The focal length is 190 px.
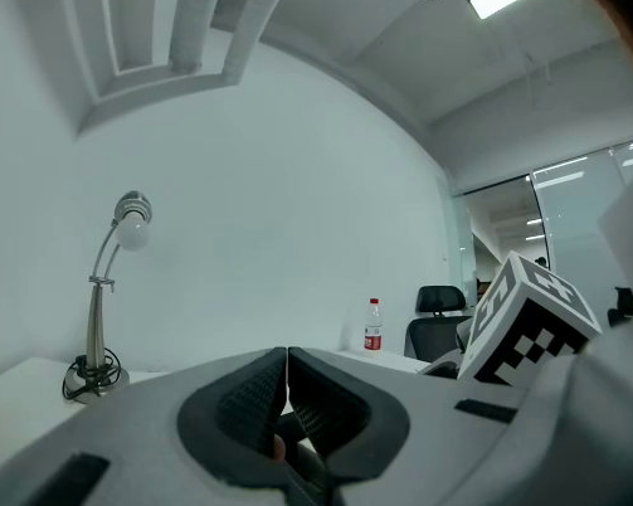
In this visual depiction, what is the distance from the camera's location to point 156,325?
387mm

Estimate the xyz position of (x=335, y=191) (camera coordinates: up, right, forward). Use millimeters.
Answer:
(277, 90, 850)

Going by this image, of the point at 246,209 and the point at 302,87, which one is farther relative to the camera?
the point at 302,87

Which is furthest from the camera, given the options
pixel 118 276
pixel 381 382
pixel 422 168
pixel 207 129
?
pixel 422 168

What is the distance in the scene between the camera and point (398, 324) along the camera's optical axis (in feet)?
3.296

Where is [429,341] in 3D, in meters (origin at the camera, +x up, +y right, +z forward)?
(-0.528, 0.701, 1.036)

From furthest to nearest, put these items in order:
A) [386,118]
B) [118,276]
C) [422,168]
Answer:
1. [422,168]
2. [386,118]
3. [118,276]

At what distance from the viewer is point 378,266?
0.949 meters

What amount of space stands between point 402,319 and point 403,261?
33.3 cm

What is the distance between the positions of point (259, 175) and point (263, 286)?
398mm

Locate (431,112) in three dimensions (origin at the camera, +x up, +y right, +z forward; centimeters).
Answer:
(208.5, 179.5, 234.0)

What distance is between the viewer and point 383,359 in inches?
25.83

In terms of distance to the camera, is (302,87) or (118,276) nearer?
(118,276)

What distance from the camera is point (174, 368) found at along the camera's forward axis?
15.44 inches

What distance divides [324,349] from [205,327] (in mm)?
446

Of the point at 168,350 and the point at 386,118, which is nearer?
the point at 168,350

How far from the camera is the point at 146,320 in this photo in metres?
0.373

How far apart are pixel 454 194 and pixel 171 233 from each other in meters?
2.691

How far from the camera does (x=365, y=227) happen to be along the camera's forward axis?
933 mm

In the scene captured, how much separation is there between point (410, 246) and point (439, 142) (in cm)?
242.9

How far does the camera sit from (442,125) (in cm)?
244.3

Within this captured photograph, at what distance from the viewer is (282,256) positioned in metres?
0.647

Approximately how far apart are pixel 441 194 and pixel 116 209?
2.282 metres
